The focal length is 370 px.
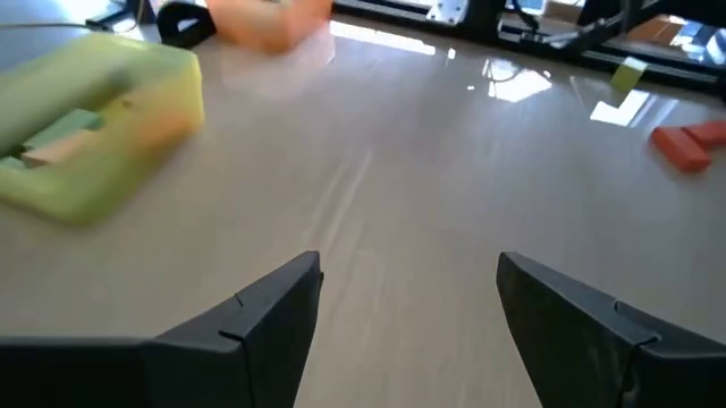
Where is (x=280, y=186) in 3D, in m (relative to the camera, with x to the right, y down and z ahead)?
(-0.079, -0.020, 0.339)

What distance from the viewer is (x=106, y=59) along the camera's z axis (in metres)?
0.379

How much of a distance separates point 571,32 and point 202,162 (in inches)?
22.54

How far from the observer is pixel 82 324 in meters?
0.241

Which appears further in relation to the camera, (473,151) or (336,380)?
(473,151)

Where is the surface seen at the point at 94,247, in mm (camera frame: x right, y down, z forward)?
(-209, 31, 280)

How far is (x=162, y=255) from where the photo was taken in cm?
28.0

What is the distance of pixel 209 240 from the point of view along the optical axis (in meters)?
0.292

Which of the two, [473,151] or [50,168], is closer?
[50,168]

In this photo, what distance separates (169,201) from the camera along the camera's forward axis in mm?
317

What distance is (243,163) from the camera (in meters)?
0.354

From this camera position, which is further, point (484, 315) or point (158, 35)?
point (158, 35)

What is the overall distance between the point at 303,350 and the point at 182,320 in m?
0.196

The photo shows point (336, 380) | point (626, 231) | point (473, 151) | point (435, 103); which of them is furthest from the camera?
point (435, 103)

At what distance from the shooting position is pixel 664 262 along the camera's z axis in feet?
1.028

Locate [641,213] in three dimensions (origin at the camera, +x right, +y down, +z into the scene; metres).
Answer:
(0.265, 0.006, 0.350)

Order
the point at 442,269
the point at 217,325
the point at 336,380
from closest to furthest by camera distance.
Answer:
the point at 217,325 < the point at 336,380 < the point at 442,269

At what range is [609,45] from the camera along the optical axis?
1.850ft

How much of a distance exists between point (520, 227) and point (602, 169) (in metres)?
0.144

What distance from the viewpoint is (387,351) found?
0.803 feet

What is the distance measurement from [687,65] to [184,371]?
29.06 inches

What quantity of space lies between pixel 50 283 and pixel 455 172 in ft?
1.130

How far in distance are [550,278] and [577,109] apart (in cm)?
46.6
